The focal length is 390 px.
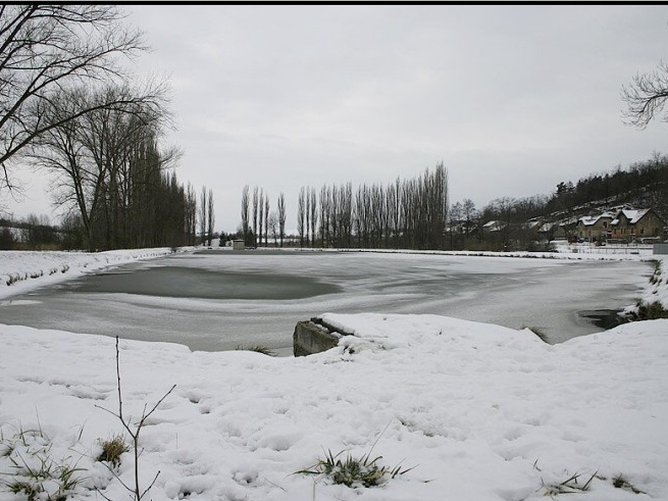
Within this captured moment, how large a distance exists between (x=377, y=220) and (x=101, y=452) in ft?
209

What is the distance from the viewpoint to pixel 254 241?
7446 cm

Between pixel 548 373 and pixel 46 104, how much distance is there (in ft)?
76.7

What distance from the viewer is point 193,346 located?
19.4ft

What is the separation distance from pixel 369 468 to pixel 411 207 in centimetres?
5946

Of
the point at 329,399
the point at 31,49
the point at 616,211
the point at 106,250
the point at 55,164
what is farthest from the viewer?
the point at 616,211

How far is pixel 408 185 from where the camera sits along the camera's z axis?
61.0m

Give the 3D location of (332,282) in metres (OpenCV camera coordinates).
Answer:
(-0.05, 1.24, 14.99)

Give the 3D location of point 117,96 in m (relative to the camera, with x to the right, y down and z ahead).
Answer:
(-15.05, -10.69, 26.72)

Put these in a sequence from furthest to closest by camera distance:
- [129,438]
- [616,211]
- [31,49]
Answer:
[616,211], [31,49], [129,438]

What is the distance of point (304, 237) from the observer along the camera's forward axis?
74284mm

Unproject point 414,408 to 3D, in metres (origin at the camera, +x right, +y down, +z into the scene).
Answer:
(0.62, 1.22, 2.96)

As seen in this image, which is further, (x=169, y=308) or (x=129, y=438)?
(x=169, y=308)

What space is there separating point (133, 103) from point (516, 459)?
19.9 m

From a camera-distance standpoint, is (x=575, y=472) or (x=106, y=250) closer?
(x=575, y=472)

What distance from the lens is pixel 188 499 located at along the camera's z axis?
5.92 feet

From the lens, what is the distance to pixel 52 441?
7.28 feet

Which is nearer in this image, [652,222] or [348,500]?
[348,500]

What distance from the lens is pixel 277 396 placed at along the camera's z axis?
323cm

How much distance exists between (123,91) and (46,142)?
658cm

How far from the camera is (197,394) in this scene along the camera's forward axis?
322 centimetres

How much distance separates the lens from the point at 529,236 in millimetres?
48313

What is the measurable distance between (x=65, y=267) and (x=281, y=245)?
184 feet
